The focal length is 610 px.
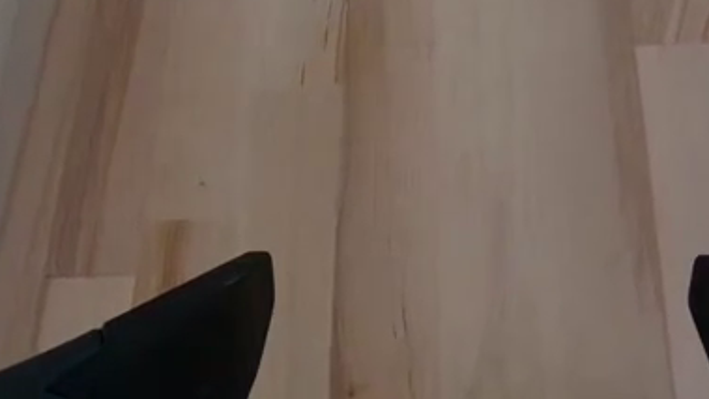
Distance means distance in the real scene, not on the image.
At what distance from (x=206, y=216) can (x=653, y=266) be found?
201mm

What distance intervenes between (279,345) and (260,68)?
136 mm

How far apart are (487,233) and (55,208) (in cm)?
20.6

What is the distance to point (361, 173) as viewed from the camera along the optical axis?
0.926 feet

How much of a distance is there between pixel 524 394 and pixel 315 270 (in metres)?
0.10

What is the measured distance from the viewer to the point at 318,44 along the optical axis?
0.31 meters

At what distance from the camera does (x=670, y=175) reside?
252mm

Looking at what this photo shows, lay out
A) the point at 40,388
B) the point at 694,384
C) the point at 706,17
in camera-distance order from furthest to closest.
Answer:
1. the point at 706,17
2. the point at 694,384
3. the point at 40,388

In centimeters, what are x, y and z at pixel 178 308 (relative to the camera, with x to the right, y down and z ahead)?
(-2.3, 1.4, 8.4)

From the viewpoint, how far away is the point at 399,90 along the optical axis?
290mm

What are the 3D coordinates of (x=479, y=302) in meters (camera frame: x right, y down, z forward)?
(0.054, 0.044, 0.254)

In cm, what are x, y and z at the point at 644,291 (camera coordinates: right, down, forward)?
(12.1, 3.9, 24.1)

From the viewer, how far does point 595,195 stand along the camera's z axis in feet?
0.84

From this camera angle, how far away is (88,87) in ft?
1.07

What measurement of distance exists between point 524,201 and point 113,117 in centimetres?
20.7

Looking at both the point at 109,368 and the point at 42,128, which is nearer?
the point at 109,368

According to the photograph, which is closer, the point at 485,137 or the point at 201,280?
the point at 201,280

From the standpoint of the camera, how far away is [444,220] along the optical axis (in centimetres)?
26.8

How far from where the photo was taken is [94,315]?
0.946 ft

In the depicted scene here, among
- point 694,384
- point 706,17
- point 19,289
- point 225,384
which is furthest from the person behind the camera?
point 19,289

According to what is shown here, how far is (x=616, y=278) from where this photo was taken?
0.24 m

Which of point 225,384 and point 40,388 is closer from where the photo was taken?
point 40,388

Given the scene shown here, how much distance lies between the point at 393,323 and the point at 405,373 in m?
0.02
